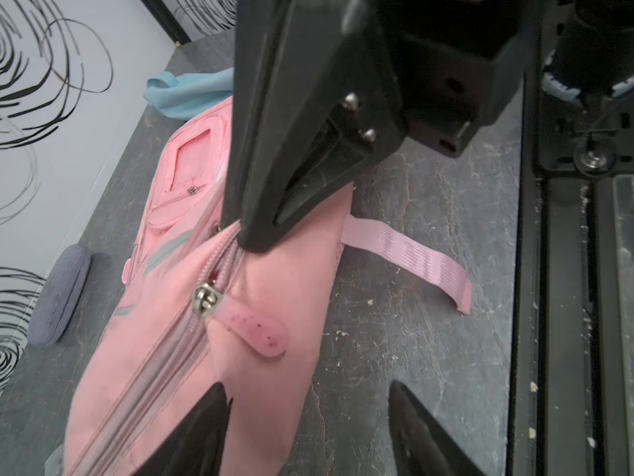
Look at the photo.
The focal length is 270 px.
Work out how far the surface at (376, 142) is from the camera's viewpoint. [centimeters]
10.3 centimeters.
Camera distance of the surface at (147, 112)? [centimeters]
59.3 centimeters.
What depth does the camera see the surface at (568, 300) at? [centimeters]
20.9 centimeters.
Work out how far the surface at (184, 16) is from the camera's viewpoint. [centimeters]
65.4 centimeters.
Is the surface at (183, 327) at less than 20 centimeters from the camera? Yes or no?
Yes.
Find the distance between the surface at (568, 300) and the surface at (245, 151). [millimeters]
258 millimeters.
